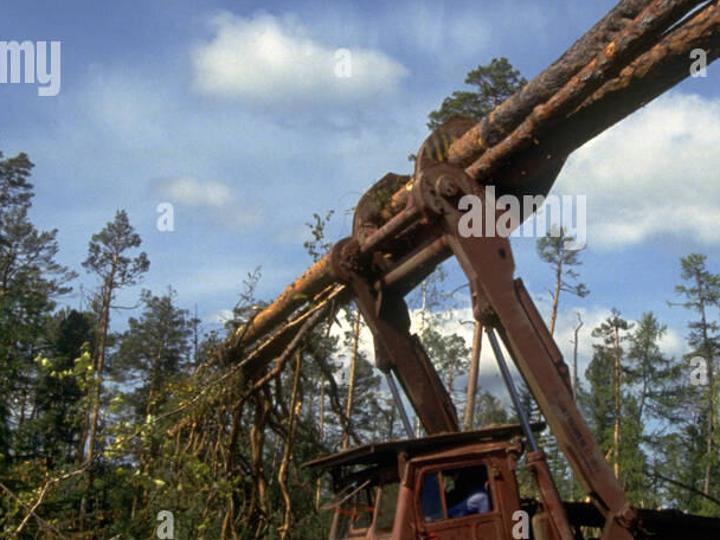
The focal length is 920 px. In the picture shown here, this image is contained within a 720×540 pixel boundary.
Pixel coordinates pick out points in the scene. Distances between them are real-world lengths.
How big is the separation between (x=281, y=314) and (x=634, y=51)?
260 inches

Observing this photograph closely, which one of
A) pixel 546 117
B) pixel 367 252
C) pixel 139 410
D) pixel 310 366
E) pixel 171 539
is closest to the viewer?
pixel 546 117

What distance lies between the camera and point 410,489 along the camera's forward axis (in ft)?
25.9

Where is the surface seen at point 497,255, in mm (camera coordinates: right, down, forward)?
(1213, -129, 7982)

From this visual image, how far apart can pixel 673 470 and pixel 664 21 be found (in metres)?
25.1

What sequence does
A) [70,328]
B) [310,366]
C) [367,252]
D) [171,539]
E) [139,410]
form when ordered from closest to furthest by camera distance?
1. [367,252]
2. [171,539]
3. [139,410]
4. [310,366]
5. [70,328]

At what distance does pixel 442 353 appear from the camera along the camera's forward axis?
32.4 metres

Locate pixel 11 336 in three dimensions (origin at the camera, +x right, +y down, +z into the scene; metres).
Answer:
(-6.36, 1.25, 18.60)

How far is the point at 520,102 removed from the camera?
7.56 metres

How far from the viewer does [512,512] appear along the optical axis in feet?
25.9

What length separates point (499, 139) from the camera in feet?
25.9

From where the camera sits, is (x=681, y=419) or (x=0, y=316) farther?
(x=681, y=419)

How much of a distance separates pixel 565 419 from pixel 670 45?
10.5 ft

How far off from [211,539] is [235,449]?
1.20 meters

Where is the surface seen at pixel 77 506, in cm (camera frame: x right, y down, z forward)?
(-358, 308, 1280)

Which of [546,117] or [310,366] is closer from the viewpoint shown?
[546,117]

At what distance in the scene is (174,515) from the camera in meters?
12.5

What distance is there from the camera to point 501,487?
7.98m

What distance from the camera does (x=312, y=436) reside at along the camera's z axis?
1413cm

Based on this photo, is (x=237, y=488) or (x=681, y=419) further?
(x=681, y=419)

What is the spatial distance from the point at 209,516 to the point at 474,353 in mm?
12668

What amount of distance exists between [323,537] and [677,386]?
978 inches

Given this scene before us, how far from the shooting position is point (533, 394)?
7.76m
